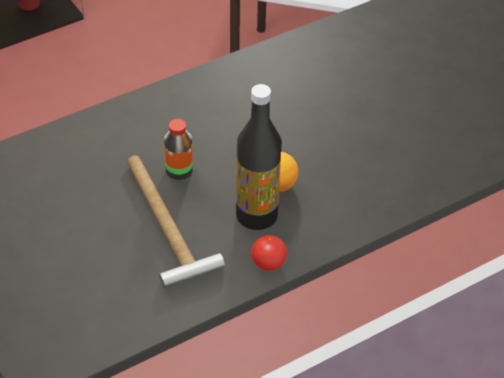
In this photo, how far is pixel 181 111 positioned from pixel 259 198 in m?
0.350

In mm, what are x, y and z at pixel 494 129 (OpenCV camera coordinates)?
(472, -116, 2200)

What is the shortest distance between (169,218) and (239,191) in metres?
0.135

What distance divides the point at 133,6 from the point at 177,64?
326mm

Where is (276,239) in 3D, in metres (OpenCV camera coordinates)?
(0.043, 0.086, 1.933)

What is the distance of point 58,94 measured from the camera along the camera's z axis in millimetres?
3408

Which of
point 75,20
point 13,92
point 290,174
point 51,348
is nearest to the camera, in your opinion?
point 51,348

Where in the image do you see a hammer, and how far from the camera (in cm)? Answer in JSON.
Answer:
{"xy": [172, 234], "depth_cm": 197.1}

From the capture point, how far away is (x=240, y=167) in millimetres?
1918

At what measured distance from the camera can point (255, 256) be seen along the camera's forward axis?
1924 millimetres

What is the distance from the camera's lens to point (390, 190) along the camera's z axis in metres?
2.085

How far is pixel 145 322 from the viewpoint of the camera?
1.873 metres

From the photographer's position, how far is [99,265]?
195.2cm

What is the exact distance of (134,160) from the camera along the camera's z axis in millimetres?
2090

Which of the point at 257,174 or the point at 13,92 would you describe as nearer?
the point at 257,174

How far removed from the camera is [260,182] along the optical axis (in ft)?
6.304

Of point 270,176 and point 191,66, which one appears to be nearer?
point 270,176

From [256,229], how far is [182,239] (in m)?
0.138
